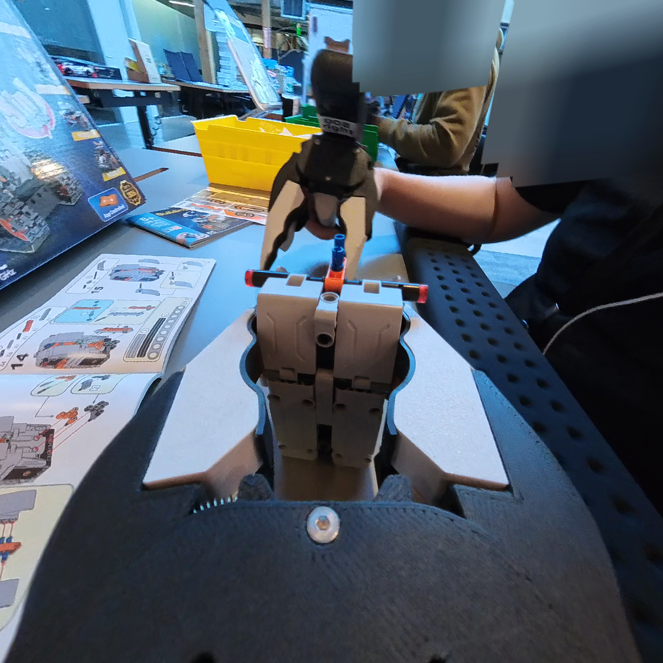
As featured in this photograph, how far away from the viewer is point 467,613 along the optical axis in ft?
0.13

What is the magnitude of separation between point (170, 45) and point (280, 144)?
6.94 meters

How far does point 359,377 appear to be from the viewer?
0.12m

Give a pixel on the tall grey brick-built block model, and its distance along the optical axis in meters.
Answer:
[328,358], 0.120 meters

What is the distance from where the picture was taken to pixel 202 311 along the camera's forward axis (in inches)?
10.54

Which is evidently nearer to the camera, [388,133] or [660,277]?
[660,277]

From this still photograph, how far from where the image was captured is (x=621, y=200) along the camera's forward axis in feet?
0.74

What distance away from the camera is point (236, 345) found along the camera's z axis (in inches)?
4.05

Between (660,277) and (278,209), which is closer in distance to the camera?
(660,277)

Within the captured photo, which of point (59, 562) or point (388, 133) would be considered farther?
point (388, 133)

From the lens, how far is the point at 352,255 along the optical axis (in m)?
0.27

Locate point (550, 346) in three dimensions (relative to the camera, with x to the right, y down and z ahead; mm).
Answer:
(218, 15, 276)

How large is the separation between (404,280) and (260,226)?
24.6 centimetres

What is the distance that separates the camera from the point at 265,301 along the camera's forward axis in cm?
10.8

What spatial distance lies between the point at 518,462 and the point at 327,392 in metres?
0.08

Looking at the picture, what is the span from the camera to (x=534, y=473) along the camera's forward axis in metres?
0.06

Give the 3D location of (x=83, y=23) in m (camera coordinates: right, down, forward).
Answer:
(-3.650, -4.529, 4.093)

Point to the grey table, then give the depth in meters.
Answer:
(222, 287), 0.303 meters

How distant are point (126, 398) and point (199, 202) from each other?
42.2 cm
